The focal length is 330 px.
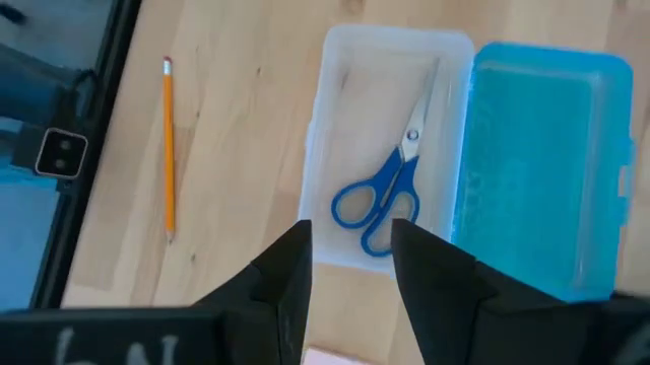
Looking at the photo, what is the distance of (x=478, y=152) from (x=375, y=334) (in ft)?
0.644

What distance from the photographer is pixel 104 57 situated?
34.4 cm

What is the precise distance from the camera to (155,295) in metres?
0.328

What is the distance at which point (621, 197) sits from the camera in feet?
0.901

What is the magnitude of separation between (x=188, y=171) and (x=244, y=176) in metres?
0.058

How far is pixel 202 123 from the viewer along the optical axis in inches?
13.32

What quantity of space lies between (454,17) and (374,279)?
0.882ft

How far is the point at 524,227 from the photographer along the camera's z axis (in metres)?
0.297

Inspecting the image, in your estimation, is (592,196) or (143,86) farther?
(143,86)

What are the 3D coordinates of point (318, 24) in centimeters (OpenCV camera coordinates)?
(-0.4, -16.1, 33.7)

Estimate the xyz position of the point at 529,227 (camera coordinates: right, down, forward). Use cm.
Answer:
(18.7, 4.1, 29.7)

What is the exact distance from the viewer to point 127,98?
348mm

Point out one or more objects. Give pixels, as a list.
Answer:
- clear case (340, 132)

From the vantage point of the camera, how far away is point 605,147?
0.293 metres

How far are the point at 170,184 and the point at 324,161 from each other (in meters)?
0.157

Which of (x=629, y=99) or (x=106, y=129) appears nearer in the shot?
(x=629, y=99)

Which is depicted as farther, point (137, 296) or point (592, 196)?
point (137, 296)

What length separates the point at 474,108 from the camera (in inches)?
12.46
